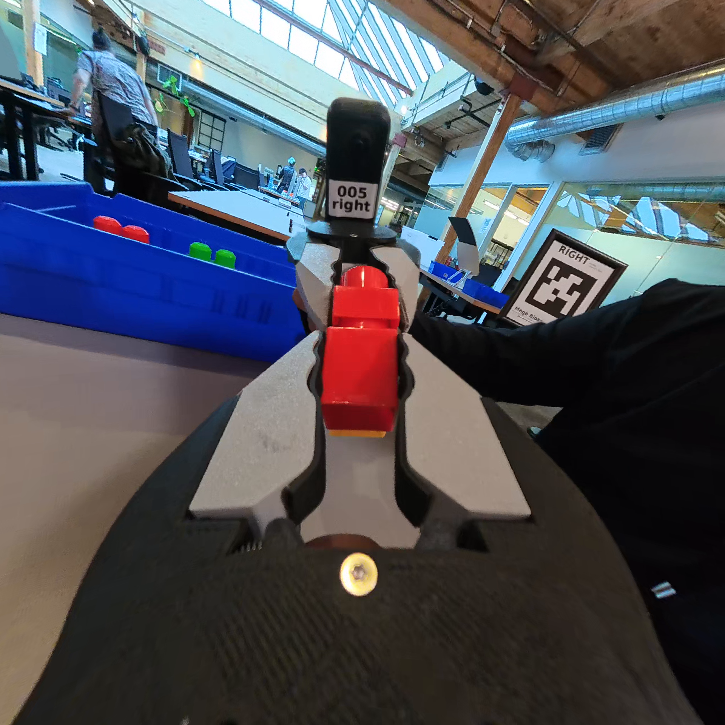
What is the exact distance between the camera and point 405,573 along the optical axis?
0.05 metres

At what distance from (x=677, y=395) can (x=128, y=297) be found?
54.3 centimetres

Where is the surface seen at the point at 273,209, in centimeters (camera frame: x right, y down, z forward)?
(-75.3, -128.8, 256.4)

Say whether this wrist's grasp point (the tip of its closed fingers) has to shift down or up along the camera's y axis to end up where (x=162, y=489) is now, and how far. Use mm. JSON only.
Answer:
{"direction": "down", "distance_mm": 43}

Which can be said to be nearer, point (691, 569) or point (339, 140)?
point (339, 140)

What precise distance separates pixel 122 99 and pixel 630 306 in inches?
156.45

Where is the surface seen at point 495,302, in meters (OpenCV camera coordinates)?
(0.966, -0.438, 2.213)

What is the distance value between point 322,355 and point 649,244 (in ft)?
16.23

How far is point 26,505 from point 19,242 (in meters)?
0.22

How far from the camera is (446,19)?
3.18 metres

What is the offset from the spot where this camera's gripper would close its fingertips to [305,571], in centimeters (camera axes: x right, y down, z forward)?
(-0.9, 4.9, -10.3)

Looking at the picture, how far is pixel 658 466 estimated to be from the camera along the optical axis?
29.4 centimetres

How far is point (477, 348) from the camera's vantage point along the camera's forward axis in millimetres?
430

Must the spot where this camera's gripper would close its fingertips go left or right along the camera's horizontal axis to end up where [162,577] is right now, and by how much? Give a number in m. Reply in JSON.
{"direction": "left", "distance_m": 0.034}

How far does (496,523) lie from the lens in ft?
0.20

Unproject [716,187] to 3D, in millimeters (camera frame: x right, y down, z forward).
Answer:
(3346, -1653, 2872)

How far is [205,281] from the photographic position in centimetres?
29.3

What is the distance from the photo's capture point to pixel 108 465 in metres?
0.19

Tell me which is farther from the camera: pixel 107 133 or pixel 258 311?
pixel 107 133

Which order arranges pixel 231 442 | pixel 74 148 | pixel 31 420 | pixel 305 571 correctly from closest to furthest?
pixel 305 571
pixel 231 442
pixel 31 420
pixel 74 148

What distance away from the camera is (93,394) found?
0.774ft

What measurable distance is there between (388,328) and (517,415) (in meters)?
2.75

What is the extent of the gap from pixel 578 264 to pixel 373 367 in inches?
42.29

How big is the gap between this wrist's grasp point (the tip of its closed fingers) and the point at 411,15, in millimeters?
4638

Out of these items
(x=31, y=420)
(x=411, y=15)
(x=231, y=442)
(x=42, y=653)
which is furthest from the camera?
(x=411, y=15)

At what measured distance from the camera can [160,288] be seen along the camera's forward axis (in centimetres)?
28.9

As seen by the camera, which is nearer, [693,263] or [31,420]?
[31,420]
